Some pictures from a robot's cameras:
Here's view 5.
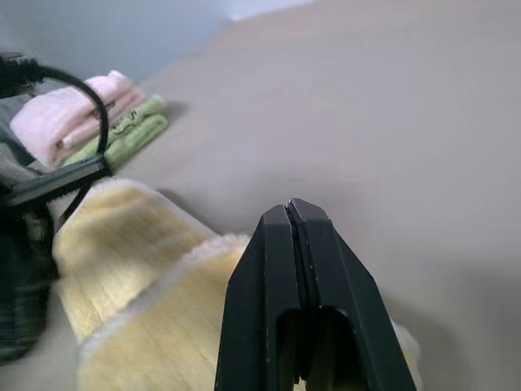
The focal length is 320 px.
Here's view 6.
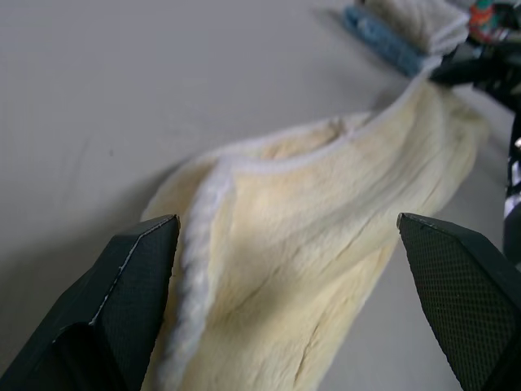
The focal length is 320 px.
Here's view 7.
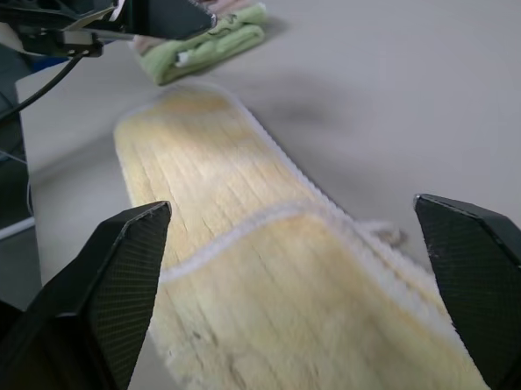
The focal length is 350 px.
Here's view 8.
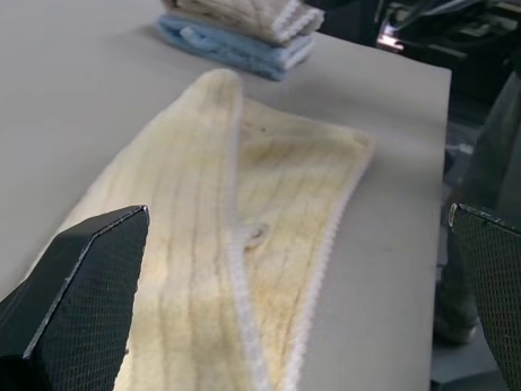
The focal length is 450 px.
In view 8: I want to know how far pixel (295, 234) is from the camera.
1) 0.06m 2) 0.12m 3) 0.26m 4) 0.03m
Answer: 3
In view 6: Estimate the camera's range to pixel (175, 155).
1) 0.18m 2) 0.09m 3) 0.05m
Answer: 1
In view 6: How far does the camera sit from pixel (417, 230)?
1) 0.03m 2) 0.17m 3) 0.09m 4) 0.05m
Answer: 3
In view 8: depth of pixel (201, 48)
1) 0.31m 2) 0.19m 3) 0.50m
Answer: 3
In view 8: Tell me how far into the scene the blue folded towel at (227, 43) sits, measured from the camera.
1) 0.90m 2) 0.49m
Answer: 2
